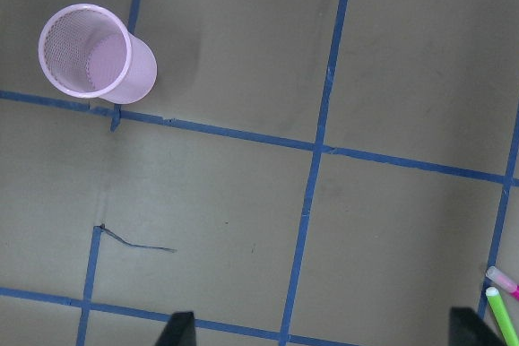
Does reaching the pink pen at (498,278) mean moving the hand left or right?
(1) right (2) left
(1)
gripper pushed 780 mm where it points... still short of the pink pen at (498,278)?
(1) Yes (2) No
(2)
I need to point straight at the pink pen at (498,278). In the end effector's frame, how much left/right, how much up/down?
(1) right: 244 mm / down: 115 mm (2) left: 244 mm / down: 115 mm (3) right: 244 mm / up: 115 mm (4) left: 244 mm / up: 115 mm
(1)
